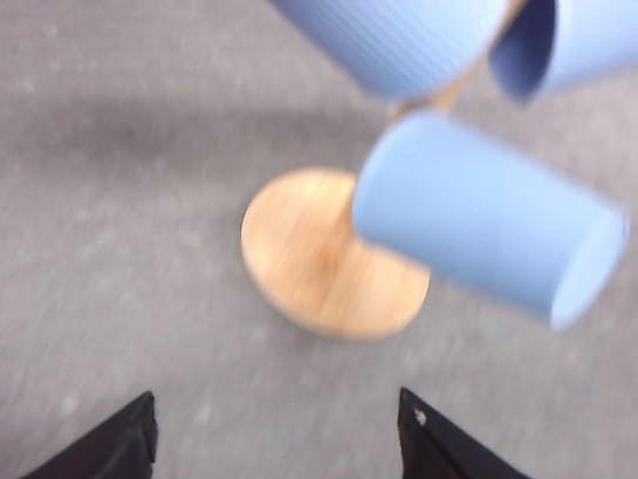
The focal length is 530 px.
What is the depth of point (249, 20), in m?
0.560
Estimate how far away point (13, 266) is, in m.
0.342
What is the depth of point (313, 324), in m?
0.378
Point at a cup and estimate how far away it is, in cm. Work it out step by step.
Location: (448, 198)
Edges: (368, 159), (607, 277)
Apparent size = √((607 - 368)² + (277 - 159)²) = 267 px
Real size ≈ 12.8 cm
Distance from the camera = focal length · real size / apparent size = 530 · 12.8 / 267 = 25.4 cm
